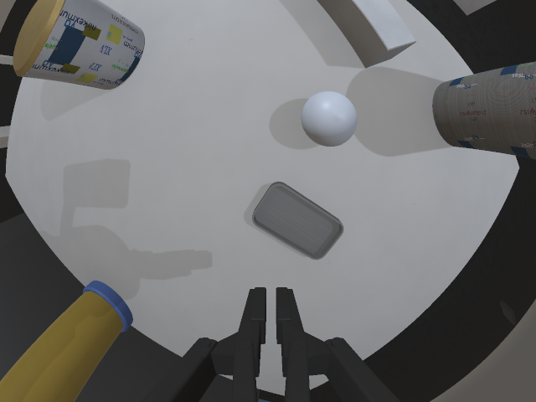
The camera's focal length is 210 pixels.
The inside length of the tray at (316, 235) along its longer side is 7.0 centimeters.
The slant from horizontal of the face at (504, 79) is 90 degrees.
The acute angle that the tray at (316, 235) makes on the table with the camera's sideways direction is 32 degrees.
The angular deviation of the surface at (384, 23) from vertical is 90 degrees.
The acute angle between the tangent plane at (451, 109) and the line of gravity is 0 degrees.
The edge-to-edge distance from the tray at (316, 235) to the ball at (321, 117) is 4.0 centimeters.
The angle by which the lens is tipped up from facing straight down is 16 degrees.
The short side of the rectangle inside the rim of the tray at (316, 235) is 3.8 centimeters.
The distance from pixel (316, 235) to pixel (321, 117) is 10.2 centimeters.
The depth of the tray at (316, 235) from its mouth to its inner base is 0.8 centimeters.
